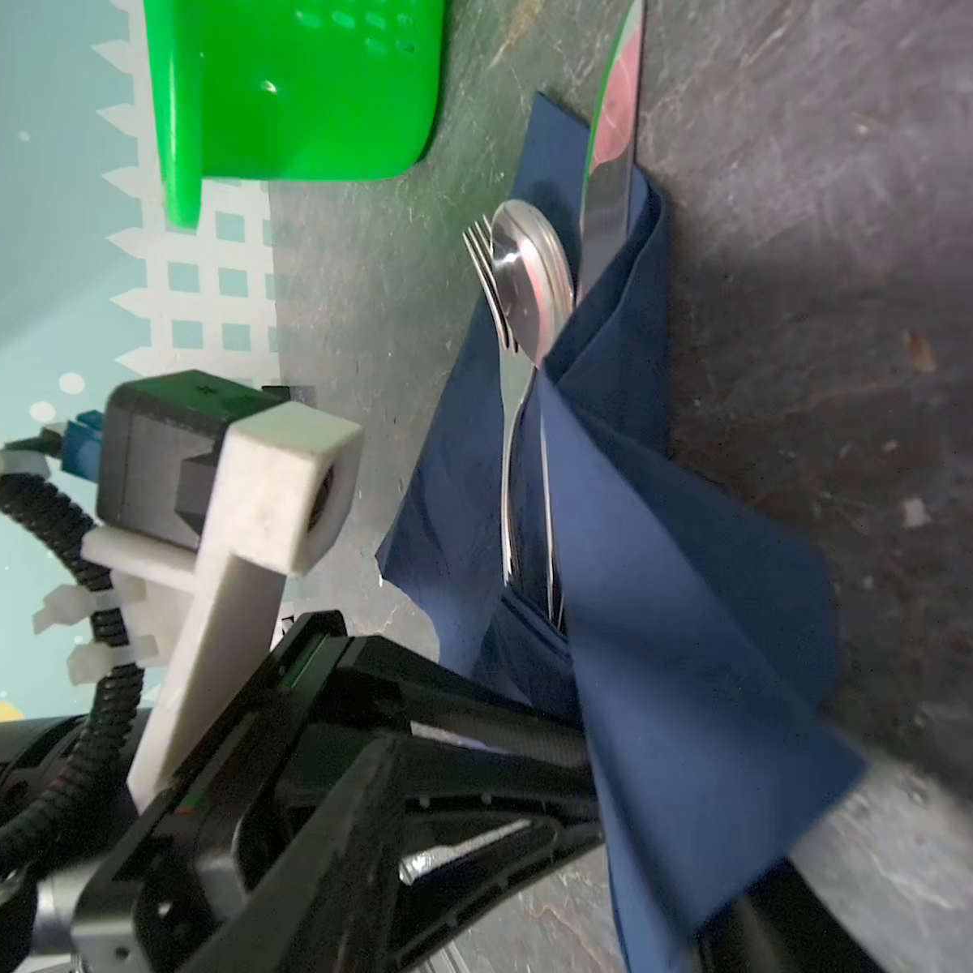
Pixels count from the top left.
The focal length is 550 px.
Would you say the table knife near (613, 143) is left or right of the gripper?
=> From what I can see, right.
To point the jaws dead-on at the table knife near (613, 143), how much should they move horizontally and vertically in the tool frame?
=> Move the gripper 2.2 centimeters right and 9.4 centimeters up.
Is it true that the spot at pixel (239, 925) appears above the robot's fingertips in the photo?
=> Nope.
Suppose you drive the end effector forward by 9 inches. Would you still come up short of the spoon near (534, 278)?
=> Nope
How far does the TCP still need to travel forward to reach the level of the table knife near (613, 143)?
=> That'd be 10.0 centimeters.
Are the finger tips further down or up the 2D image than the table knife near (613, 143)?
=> In the 2D image, the finger tips appear further down.
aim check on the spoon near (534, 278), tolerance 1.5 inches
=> Nope
